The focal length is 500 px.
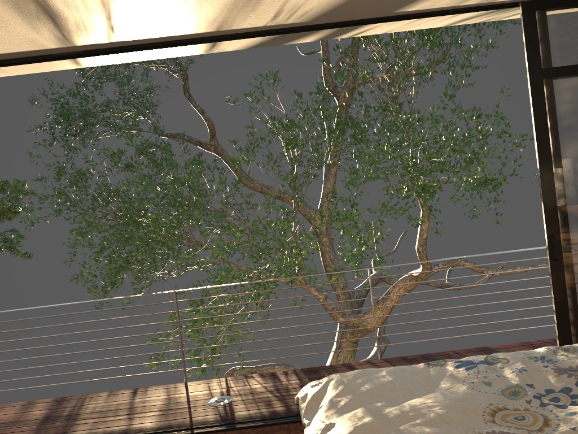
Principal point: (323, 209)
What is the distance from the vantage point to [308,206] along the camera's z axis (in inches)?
484

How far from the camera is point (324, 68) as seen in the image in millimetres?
10956

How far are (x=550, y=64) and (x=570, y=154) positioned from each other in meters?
0.59

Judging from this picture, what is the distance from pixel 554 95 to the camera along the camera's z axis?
10.4ft

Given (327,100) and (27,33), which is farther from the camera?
(327,100)

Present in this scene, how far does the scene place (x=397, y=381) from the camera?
2.09 m

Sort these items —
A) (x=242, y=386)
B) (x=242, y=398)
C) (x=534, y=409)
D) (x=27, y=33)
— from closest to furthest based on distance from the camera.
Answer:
(x=534, y=409), (x=27, y=33), (x=242, y=398), (x=242, y=386)

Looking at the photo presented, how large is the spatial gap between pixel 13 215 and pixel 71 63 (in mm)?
19235

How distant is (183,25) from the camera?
2736mm

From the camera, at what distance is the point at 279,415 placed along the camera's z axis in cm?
329

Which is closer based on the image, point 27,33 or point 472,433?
point 472,433

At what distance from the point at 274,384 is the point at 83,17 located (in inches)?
112

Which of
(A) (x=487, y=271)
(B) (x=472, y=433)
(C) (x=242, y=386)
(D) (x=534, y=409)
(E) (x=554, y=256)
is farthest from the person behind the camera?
(A) (x=487, y=271)

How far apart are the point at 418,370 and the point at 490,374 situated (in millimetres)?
310

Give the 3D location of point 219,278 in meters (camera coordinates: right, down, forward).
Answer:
(-1.54, 1.03, 7.38)

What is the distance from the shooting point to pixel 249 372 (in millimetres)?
11973

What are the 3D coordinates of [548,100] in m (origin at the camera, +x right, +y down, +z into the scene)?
(1.43, -0.69, 3.16)

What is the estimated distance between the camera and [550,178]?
3.16m

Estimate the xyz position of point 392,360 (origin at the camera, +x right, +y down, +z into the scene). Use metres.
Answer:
(0.56, 1.24, 4.10)

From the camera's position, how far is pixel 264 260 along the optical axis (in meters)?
7.38

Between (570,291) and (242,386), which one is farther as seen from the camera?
(242,386)

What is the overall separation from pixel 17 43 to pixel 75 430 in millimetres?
2529

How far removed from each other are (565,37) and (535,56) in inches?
8.9
